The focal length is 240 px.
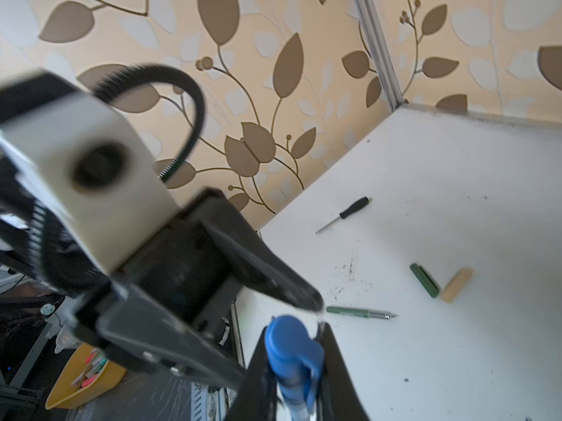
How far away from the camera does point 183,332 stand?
0.357ft

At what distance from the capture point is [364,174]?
24.26 inches

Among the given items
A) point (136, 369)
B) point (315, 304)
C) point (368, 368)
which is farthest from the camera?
point (368, 368)

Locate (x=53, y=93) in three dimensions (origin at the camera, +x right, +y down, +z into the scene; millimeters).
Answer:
(-80, -39, 87)

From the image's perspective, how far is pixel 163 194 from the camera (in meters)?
0.14

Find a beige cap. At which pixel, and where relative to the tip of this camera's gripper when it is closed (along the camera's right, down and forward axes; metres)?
(457, 285), offset (0.253, 0.054, 0.237)

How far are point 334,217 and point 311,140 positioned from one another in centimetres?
28.9

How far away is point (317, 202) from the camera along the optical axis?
65.8cm

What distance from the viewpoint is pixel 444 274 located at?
14.09 inches

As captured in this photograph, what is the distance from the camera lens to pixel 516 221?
1.120 ft

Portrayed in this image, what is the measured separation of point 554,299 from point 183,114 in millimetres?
758

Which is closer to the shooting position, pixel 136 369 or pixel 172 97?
pixel 136 369

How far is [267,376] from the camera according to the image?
0.07 meters

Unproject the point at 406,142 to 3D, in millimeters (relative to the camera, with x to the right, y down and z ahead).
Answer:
(331, -167, 596)

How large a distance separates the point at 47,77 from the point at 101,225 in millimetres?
56

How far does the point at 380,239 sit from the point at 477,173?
21.4 centimetres

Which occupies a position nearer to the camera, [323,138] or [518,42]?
[518,42]

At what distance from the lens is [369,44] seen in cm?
67.3
